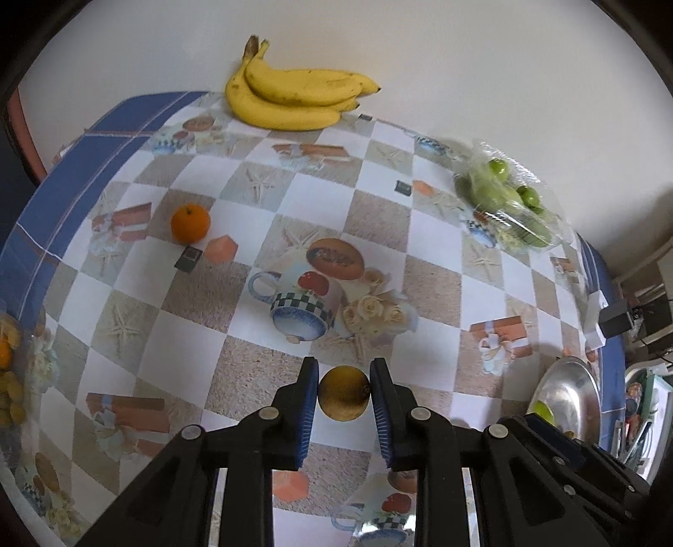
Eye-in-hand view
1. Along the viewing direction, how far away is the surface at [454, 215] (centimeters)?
It's 28.9cm away.
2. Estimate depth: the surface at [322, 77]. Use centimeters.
The camera is 25.7cm from the surface at [322, 77].
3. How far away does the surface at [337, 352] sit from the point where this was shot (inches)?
I'd estimate 8.0in.
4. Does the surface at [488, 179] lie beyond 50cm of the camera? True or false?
false
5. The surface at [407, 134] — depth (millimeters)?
348mm, roughly.
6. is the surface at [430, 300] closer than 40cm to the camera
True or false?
true
